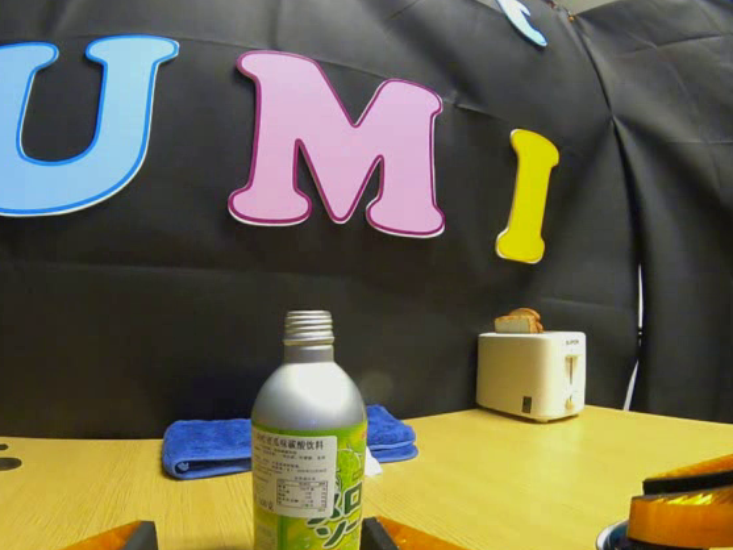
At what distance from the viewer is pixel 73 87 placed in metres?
0.38

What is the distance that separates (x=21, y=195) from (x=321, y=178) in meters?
0.38

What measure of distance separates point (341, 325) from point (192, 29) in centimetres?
52.6

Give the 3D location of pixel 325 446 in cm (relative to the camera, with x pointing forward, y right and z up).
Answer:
(17.9, -1.6, -8.9)

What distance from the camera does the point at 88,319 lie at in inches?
16.40

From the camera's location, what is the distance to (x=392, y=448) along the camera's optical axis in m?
0.48

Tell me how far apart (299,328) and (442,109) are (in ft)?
1.94

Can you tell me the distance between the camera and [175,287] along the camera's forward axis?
1.537 feet

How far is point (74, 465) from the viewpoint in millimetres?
343

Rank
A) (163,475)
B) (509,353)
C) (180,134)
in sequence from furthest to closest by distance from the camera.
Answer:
(509,353) > (180,134) > (163,475)

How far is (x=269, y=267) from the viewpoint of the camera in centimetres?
52.6

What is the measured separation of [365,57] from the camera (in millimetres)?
584

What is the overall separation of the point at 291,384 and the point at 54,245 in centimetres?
39.0

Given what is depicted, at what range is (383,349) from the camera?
0.63 metres

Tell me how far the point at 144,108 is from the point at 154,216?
15.8 cm

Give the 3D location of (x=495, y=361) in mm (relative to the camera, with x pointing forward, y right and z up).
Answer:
(721, 238, -164)

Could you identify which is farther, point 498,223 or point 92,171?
point 498,223

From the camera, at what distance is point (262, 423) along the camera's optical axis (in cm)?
18.5

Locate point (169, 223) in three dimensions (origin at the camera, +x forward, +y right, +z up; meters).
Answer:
(0.455, -0.228, 0.076)

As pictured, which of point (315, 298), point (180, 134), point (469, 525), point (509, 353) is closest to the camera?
point (469, 525)

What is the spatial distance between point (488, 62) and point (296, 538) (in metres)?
0.88

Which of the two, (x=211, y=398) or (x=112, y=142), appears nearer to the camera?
(x=112, y=142)

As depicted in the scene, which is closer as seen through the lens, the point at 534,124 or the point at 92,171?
the point at 92,171
